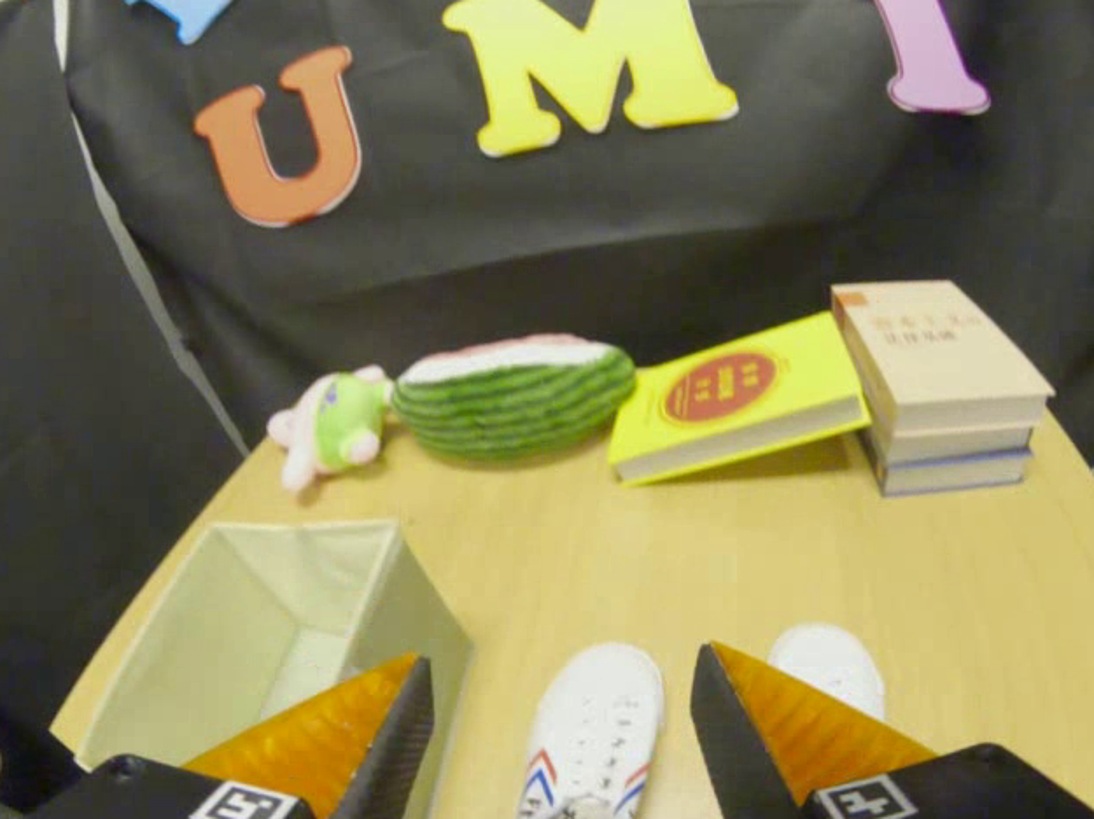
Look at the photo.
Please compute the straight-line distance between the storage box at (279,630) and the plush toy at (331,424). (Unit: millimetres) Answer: 333
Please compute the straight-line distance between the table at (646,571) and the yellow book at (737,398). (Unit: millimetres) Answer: 224
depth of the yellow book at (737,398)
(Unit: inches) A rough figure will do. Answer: 23
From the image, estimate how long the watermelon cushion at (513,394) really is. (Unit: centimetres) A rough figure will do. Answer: 30
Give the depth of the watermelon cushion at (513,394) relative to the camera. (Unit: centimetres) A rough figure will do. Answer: 62
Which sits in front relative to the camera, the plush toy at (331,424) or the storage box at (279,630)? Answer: storage box
